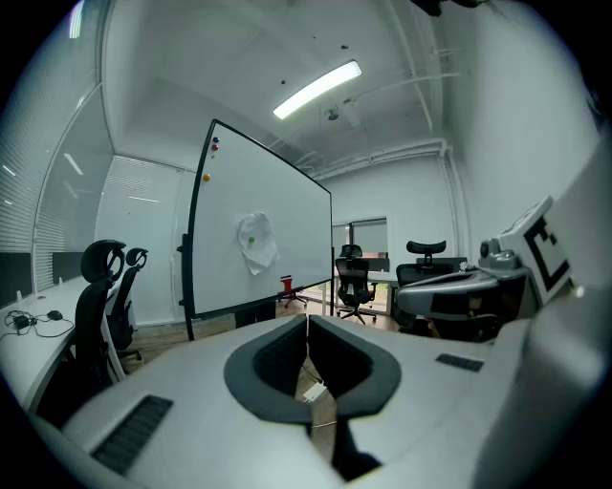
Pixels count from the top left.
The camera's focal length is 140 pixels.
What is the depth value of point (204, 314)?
Around 47.8 centimeters.

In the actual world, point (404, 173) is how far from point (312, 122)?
Around 197.7 centimeters.

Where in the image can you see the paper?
(255, 242)

